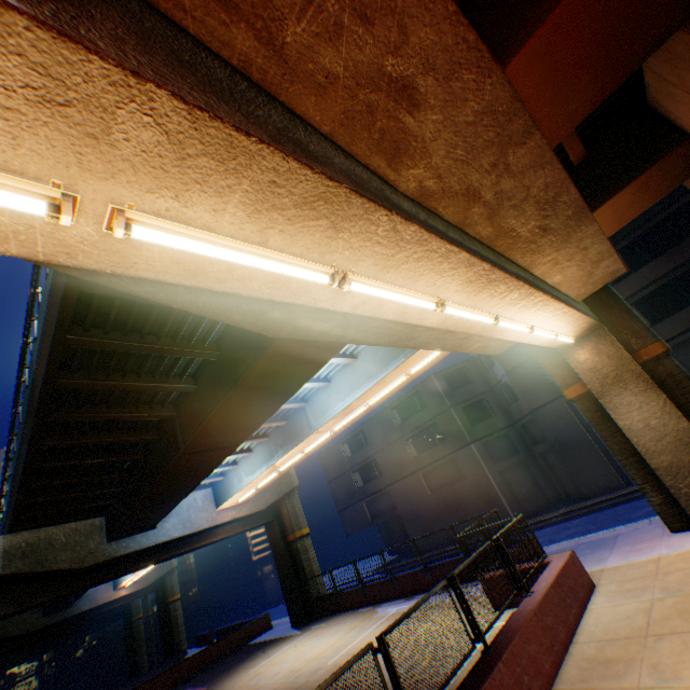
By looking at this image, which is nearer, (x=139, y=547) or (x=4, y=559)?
(x=4, y=559)

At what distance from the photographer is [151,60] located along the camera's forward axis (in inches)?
80.3

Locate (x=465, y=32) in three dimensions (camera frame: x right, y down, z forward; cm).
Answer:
(105, -274, 303)

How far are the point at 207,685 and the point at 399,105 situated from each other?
82.0 ft

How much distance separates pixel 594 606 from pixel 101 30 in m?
12.6

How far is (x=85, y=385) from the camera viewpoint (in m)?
8.53

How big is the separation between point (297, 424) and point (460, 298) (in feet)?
37.6

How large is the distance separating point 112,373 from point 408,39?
31.5 ft

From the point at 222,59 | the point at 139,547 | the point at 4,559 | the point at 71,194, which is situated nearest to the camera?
the point at 71,194

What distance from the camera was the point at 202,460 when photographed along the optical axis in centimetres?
1216

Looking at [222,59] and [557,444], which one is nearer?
[222,59]

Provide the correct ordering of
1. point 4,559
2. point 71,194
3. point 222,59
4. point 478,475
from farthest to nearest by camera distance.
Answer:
1. point 478,475
2. point 4,559
3. point 222,59
4. point 71,194

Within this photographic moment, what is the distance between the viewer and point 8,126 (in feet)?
5.98

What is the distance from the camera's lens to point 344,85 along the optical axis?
317 cm

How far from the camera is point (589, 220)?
6.53 m

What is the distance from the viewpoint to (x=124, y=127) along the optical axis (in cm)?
202

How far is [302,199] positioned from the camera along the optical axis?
2918 millimetres

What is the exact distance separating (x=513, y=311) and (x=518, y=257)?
3.82 ft

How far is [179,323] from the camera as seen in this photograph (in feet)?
27.5

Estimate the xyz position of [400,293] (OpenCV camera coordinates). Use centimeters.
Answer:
(77, -71, 481)

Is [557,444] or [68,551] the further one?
[557,444]

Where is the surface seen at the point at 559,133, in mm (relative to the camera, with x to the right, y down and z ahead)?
(3409, -3375, 5496)

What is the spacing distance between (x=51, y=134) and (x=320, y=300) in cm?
275
